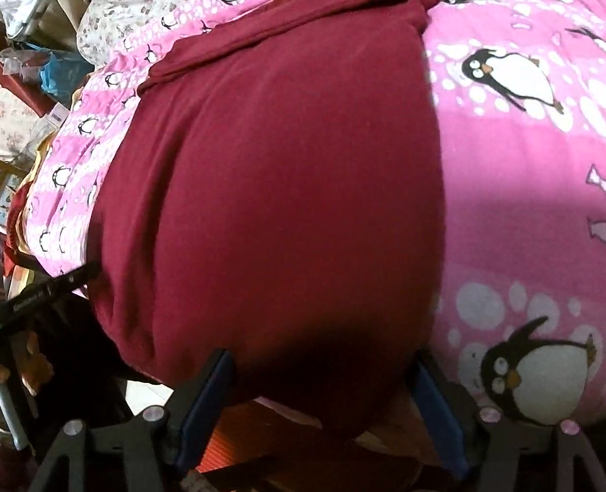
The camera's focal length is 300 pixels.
From the spot at column 74, row 181, how far is the spot at column 445, row 198? Use metres.
0.659 metres
What is the distance between the camera and the spot at column 74, row 181? Use metres.
0.478 metres
quick q: the spot at column 320, row 136 under 0.3 metres from the cam?
Yes
